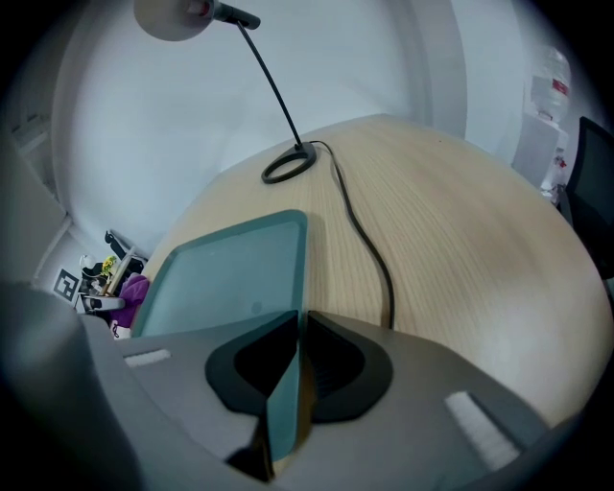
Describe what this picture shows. A gripper is held over a light wooden table with a blue-green tray and a desk lamp with a black cord, with a water dispenser and a dark chair off to the right.
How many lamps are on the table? One lamp.
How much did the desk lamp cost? The photo can't tell me what the lamp cost.
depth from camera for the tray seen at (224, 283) 15.7cm.
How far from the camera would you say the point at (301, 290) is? 13.3cm.
